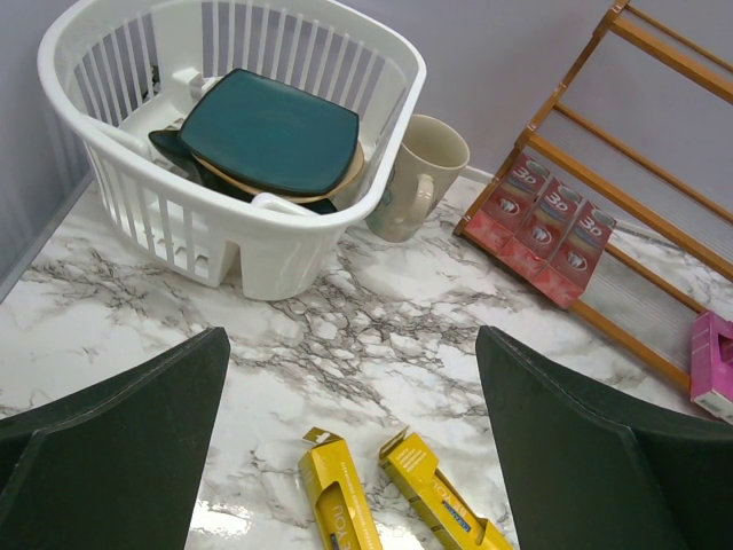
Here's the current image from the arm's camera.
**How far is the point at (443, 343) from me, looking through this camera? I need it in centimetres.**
52.3 centimetres

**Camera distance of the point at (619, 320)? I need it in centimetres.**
64.2 centimetres

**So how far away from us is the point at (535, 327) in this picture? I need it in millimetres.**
582 millimetres

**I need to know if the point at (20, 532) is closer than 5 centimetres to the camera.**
no

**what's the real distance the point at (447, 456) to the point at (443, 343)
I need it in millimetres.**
129 millimetres

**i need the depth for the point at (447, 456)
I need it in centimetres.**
44.3 centimetres

